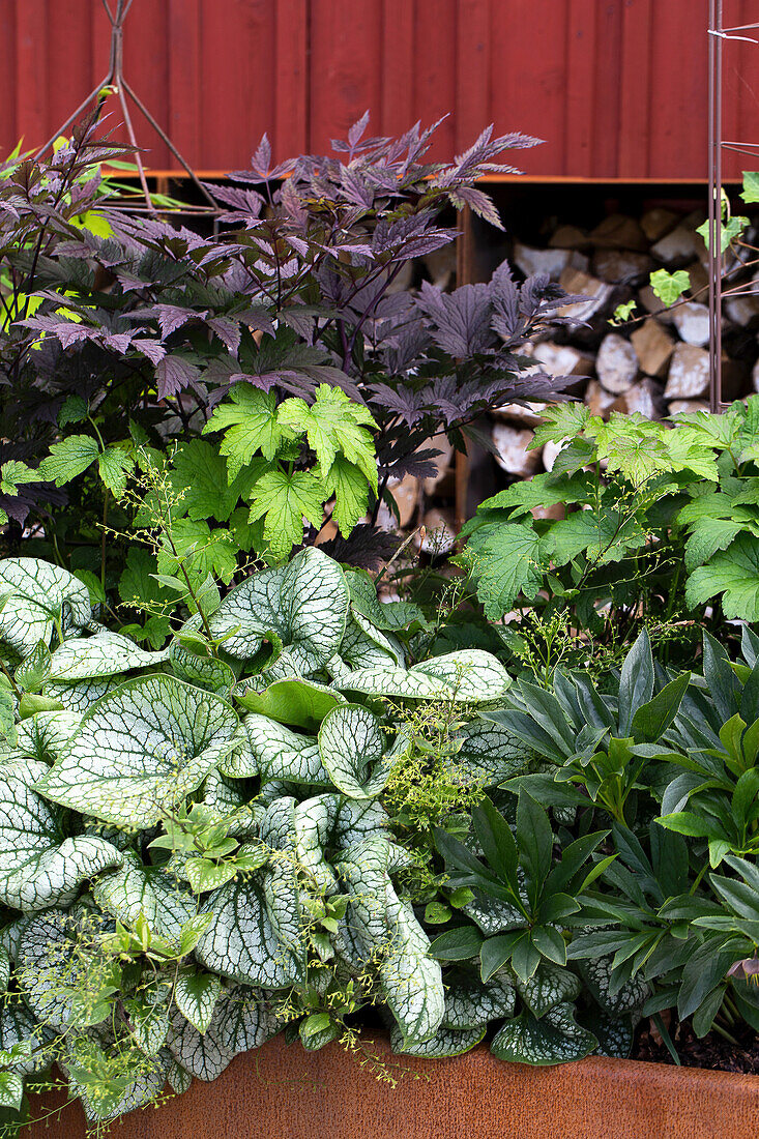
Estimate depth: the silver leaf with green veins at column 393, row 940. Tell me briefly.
Estimated at 0.804 m.

